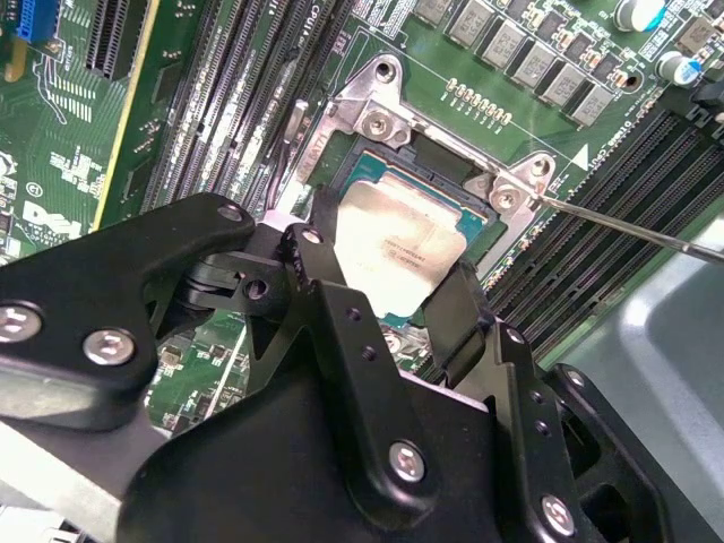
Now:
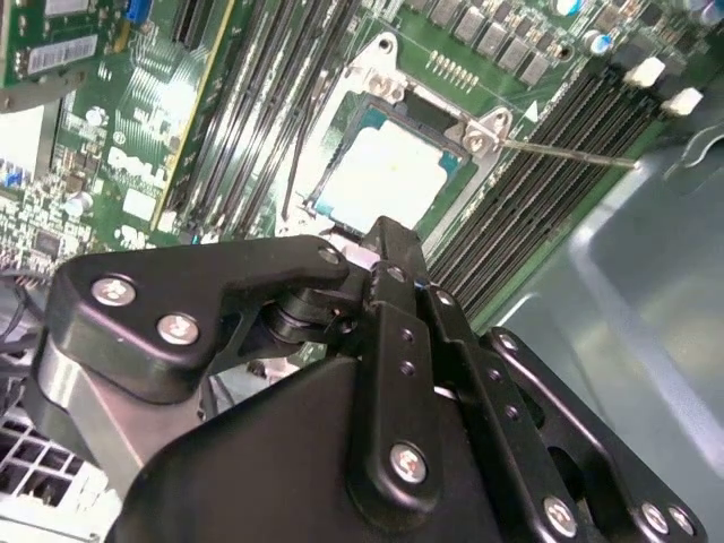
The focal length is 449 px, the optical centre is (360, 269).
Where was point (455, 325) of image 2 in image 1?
on the gripper
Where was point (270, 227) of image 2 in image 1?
hidden
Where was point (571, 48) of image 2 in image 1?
[640, 75]
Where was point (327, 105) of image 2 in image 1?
[306, 151]
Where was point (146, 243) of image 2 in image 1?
hidden
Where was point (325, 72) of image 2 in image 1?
[303, 106]
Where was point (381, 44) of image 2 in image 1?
[380, 70]
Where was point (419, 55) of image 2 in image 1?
[431, 85]
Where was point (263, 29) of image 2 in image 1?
[215, 50]
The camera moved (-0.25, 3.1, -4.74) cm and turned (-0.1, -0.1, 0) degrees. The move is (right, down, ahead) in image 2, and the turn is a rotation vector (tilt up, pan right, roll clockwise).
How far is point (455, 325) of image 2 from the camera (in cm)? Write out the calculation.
In image 1: it moves with the camera, so can't triangulate
Estimated depth: about 11.5 cm
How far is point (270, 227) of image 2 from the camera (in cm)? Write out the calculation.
In image 1: hidden, so can't triangulate
Estimated depth: about 21.9 cm
